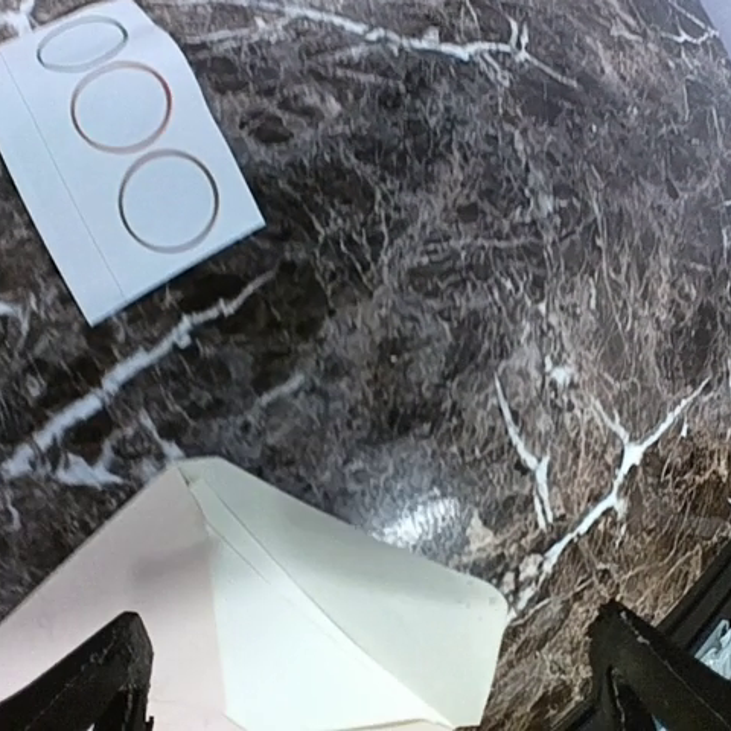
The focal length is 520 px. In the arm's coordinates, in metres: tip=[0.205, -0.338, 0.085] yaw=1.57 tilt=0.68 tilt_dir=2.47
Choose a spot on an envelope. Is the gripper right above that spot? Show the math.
Envelope: at (290, 623)
Spot straight below the gripper: (268, 559)
Error right in the image ≈ 0.006 m
Error up in the image ≈ -0.024 m
Image right, in the arm's axes = (cos(yaw), sin(yaw)) = (cos(1.57), sin(1.57)) = (0.001, 1.000)
Image up, in the arm's axes = (-sin(yaw), cos(yaw)) = (-1.000, 0.001)
Move = error right · image right + error up · image up = 0.006 · (0.001, 1.000) + (-0.024) · (-1.000, 0.001) = (0.024, 0.006) m
Target = tip + move = (0.205, -0.338) + (0.024, 0.006) = (0.229, -0.332) m
Length of the move = √(0.024² + 0.006²) = 0.025 m
Lined up (within 0.02 m)? 0.025 ≥ 0.02, so no
